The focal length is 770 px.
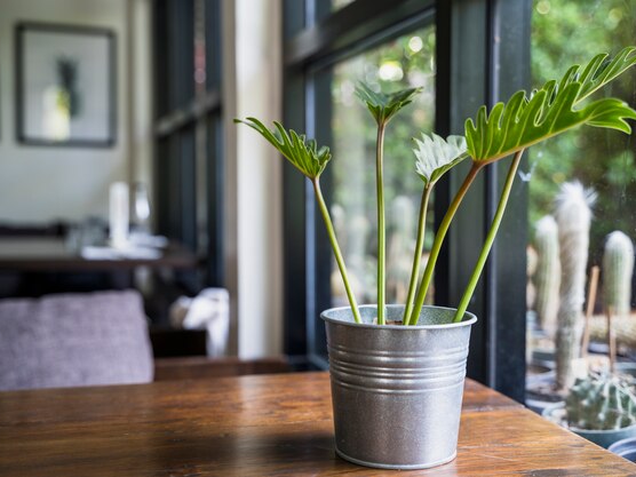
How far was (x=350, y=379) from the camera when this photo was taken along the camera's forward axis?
2.79 ft

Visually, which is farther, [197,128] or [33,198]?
[33,198]

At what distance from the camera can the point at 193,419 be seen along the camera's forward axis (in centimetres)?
103

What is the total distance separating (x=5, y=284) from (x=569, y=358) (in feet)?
11.4

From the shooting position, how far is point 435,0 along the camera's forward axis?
1497mm

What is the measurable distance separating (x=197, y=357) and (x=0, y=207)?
4732 millimetres

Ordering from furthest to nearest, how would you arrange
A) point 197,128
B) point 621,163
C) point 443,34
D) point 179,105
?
point 179,105 > point 197,128 > point 443,34 > point 621,163

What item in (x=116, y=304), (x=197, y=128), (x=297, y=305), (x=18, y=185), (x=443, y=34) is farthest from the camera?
(x=18, y=185)

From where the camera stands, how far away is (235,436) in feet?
3.14

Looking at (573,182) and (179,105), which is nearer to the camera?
(573,182)

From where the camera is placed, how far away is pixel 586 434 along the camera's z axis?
1207 mm

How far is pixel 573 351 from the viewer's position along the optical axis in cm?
128

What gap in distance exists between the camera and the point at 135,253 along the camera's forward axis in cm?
350

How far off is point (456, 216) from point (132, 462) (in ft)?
2.67

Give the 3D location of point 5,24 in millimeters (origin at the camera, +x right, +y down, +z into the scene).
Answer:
(-2549, -1743, 6269)

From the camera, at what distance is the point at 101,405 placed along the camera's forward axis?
110 cm

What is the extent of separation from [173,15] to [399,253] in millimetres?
3953

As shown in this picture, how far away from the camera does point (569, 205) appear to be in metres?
1.28

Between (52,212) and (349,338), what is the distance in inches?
243

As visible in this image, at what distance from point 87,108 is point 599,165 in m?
5.95

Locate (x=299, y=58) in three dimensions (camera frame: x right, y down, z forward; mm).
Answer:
(-58, -550, 2352)

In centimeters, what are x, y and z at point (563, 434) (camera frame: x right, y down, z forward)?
(30, 24, 95)

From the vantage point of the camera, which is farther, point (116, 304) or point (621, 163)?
point (116, 304)
